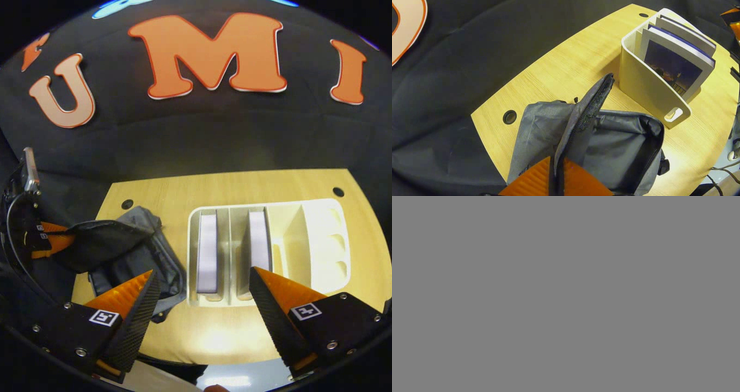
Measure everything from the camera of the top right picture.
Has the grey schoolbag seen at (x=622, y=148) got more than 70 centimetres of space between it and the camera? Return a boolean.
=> False
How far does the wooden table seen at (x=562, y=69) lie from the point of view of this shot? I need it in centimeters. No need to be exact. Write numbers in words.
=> Fifty-four centimetres.
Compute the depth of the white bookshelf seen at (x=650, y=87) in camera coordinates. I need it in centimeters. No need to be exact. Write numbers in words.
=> Thirty-two centimetres.
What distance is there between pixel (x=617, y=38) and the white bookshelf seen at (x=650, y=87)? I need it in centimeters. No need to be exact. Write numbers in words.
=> Thirty-seven centimetres.
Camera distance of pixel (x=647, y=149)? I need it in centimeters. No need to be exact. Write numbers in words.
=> Thirty-two centimetres.
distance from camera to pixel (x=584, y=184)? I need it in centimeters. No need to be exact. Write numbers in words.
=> Nine centimetres.
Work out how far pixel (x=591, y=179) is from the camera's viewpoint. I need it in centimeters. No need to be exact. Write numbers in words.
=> Ten centimetres.
